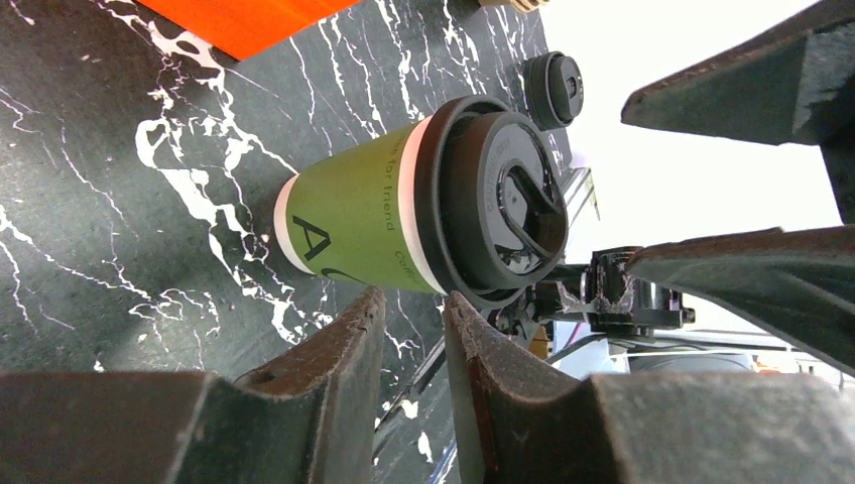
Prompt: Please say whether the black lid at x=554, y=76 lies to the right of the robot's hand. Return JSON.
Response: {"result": true}

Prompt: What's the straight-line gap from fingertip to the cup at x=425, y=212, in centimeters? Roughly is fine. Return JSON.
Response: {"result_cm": 3}

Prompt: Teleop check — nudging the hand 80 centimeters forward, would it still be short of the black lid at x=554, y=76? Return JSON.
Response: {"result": false}

